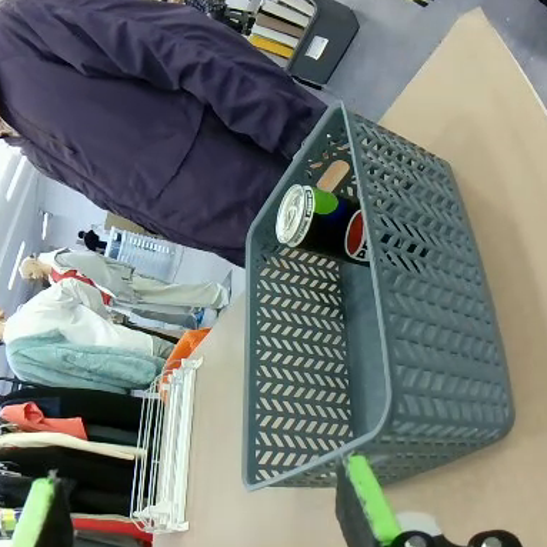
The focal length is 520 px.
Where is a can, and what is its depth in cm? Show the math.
Location: (322, 222)
Endpoints: (319, 252), (334, 194)
Span in pixels = √((334 − 319)² + (252 − 194)²) = 60 px
Actual span ≈ 6.4 cm
Distance from the camera = focal length × actual span ÷ span in pixels = 520 × 6.4 ÷ 60 = 55.5 cm
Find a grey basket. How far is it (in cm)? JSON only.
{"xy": [402, 322], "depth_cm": 32.1}
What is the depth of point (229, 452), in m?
0.881
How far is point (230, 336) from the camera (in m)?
1.031
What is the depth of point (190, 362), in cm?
125.7
